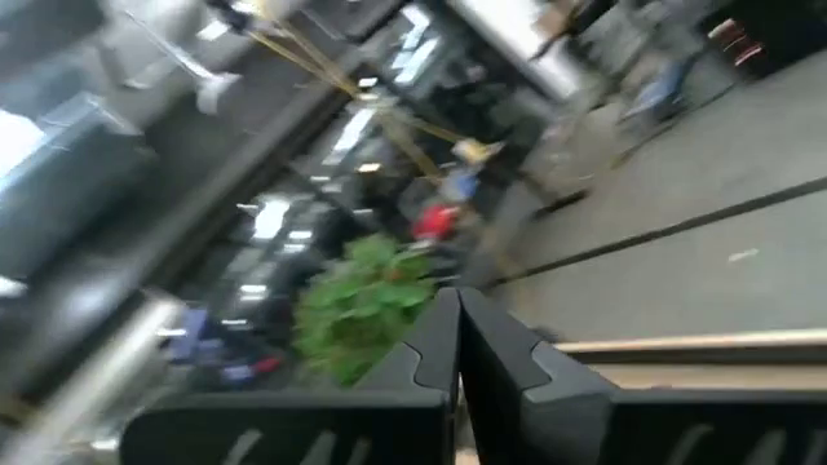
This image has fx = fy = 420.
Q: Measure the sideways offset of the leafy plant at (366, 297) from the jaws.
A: Roughly 8.0 centimetres left for the leafy plant at (366, 297).
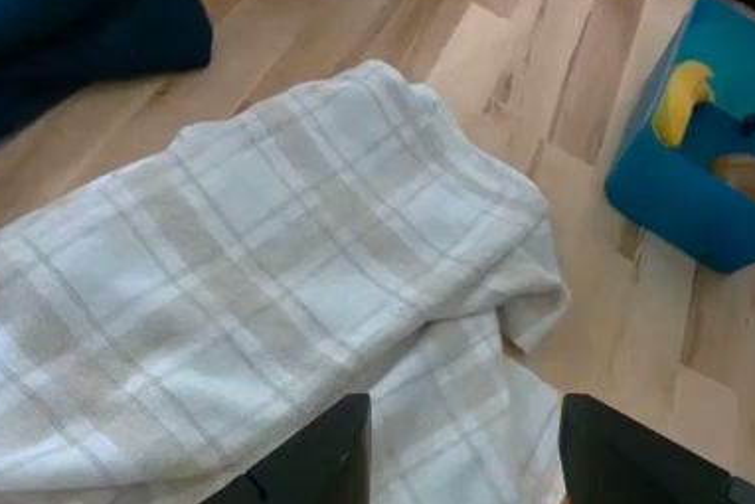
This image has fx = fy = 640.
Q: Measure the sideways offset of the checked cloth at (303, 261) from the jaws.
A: Roughly 7.0 centimetres left for the checked cloth at (303, 261).
